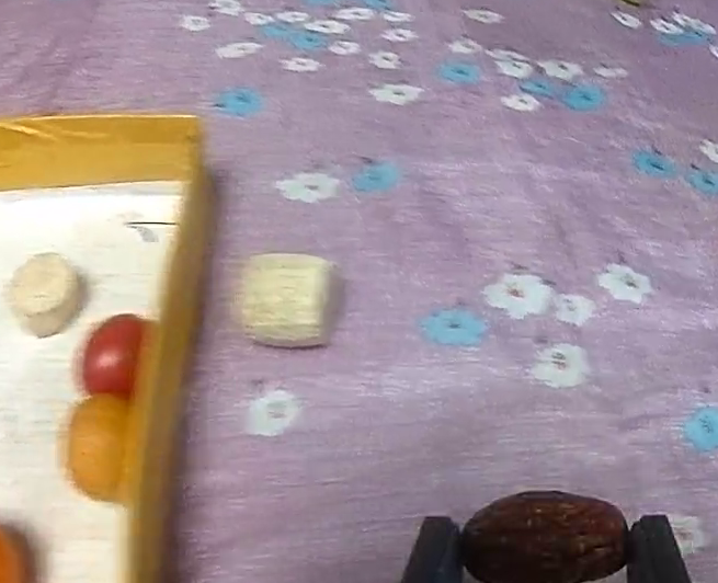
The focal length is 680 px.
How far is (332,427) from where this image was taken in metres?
0.21

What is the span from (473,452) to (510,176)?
0.476 feet

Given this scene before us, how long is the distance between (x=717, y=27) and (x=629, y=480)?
17.07 inches

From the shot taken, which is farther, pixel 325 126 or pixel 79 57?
pixel 79 57

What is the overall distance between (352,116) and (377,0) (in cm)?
15.8

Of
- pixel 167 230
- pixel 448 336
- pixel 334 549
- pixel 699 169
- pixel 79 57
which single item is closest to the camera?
pixel 334 549

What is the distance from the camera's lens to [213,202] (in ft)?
0.95

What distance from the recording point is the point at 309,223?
28.2cm

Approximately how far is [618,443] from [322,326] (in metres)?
0.11

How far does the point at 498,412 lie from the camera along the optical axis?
217mm

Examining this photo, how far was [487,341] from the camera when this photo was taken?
0.780 feet

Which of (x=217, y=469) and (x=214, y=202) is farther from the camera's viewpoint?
(x=214, y=202)

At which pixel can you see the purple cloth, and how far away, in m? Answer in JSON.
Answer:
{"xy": [661, 264], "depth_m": 0.266}

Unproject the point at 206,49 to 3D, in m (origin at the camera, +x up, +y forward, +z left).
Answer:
(0.146, 0.390, 0.099)

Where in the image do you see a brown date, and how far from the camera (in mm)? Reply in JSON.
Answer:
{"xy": [545, 541], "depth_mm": 105}

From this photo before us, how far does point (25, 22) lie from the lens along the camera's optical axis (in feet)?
1.41

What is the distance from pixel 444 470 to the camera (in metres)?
0.20

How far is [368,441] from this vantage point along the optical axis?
0.21 meters

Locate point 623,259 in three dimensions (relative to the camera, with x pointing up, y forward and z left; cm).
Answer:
(1.5, 26.7, -11.0)
